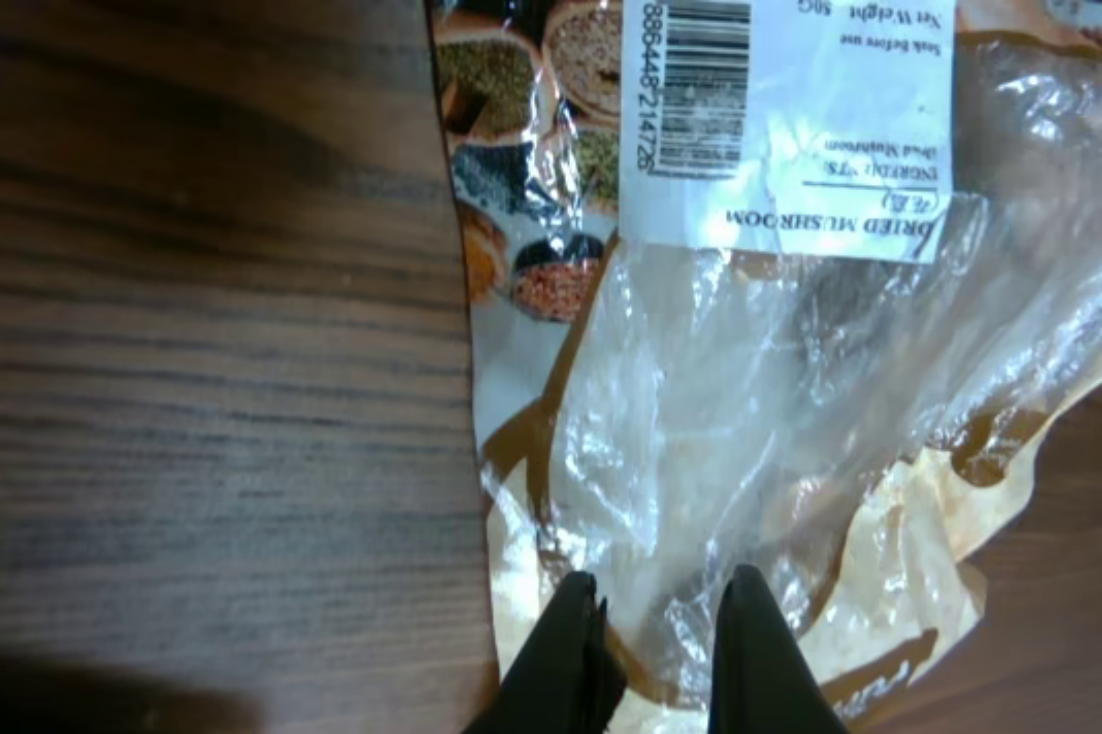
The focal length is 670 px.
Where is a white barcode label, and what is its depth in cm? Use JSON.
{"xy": [787, 91], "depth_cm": 9.3}
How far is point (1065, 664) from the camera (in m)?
0.285
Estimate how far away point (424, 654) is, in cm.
14.2
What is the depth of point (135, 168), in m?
0.086
